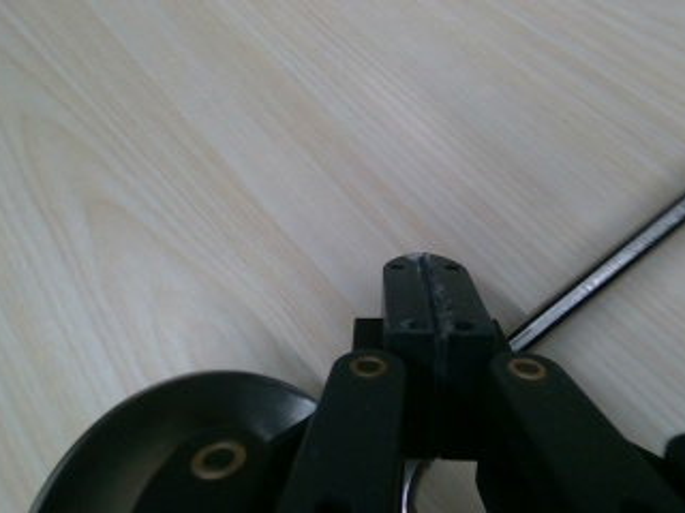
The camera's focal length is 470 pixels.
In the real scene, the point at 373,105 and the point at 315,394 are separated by 8 centimeters, point to point.
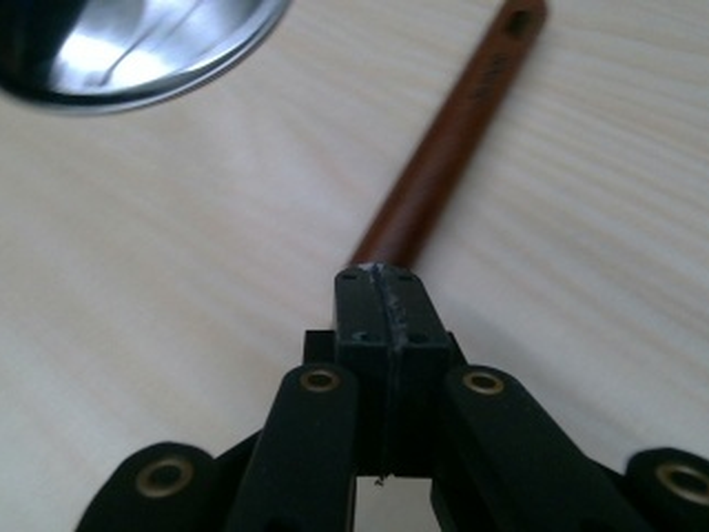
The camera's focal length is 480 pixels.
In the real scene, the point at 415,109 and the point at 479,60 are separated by 3 centimeters, point to point.
